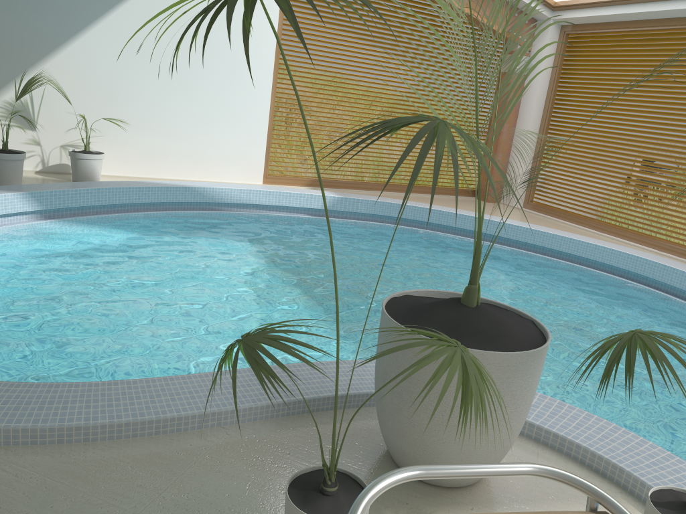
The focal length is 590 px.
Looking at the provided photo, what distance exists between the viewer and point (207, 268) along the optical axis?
548cm

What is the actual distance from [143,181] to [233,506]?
6143 millimetres

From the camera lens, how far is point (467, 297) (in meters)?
2.29

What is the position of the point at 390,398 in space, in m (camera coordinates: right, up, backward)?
(0.18, -0.54, -2.26)

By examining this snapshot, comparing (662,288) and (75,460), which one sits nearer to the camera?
(75,460)

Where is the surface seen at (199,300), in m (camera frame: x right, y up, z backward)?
(-1.13, -0.34, -4.68)

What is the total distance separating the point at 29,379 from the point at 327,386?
5.43 ft

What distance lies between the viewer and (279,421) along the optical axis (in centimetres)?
264

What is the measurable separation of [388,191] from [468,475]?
9001 mm

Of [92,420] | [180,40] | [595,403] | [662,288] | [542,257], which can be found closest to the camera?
[180,40]

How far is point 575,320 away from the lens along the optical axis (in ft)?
17.9

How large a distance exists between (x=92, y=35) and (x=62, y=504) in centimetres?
686

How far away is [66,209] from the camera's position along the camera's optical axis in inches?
260

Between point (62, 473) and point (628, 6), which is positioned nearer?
point (62, 473)

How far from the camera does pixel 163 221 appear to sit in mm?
7038

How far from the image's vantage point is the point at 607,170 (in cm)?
908

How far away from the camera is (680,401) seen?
13.2 ft

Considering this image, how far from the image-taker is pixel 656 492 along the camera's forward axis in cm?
193

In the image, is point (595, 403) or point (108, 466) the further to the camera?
point (595, 403)

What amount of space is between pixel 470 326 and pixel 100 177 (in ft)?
22.4

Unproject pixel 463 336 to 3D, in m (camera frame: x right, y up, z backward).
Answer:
(0.44, -0.29, -2.15)

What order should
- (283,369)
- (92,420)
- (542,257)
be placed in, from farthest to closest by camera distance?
(542,257)
(92,420)
(283,369)

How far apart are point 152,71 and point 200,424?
646cm
